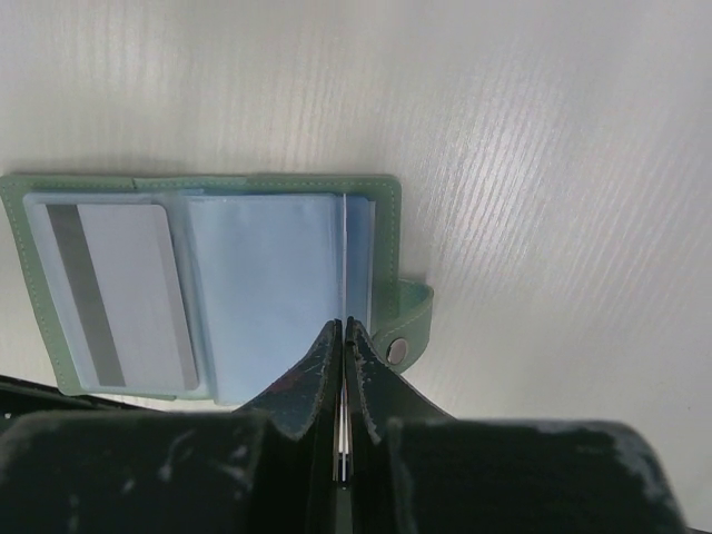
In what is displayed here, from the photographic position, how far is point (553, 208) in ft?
0.529

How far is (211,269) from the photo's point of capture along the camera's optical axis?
170mm

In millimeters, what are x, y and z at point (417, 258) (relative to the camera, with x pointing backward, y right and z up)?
(-172, 24, 5)

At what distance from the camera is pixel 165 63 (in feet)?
0.499

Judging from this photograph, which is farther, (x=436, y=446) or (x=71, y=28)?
(x=71, y=28)

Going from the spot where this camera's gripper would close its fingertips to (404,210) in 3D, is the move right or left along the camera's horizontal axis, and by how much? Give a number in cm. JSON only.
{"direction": "right", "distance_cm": 2.2}

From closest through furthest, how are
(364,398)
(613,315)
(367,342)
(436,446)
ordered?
(436,446)
(364,398)
(367,342)
(613,315)

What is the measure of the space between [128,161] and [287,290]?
7.8 centimetres

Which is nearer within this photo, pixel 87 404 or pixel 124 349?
pixel 124 349

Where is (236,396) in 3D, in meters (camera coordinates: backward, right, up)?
(-0.192, -0.053, -0.056)

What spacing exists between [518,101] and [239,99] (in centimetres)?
9.8

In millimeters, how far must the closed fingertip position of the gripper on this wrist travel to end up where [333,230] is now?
37

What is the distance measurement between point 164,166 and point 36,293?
0.276 feet

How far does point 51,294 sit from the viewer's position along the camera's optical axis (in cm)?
18.2

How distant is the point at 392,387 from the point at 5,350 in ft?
0.686

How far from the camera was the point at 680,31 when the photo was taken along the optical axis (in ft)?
0.452

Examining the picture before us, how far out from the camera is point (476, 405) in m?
0.197

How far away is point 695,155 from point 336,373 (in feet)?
0.487

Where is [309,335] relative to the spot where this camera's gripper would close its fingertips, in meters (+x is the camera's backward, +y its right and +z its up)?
(-0.030, -0.015, -0.006)

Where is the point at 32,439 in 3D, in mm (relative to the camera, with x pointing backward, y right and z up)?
(-32, -24, -13)

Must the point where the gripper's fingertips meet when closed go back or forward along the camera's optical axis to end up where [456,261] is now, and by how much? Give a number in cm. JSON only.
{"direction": "forward", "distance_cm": 2.3}

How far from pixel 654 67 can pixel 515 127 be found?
4.7 cm

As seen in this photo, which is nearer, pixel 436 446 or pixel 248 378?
pixel 436 446

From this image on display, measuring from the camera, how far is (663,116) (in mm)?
147

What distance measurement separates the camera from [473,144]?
15.5 cm

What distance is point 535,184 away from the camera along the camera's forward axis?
0.158m

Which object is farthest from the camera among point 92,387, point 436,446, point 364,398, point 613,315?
point 92,387
